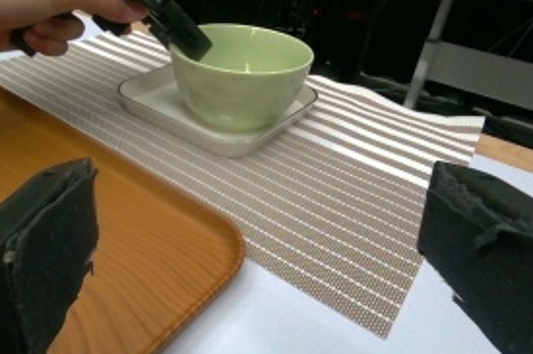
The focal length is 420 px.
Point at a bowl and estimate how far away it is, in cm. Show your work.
Location: (239, 86)
Edges: (175, 77), (305, 77)
Span in pixels = 305 - 175 = 130 px
Actual span: about 10.3 cm
Depth = focal length * actual span / span in pixels = 420 * 10.3 / 130 = 33.3 cm
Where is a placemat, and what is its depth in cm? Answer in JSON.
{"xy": [320, 196], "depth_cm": 30.0}
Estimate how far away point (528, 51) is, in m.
1.586
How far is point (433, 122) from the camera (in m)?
0.409
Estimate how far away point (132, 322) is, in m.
0.201
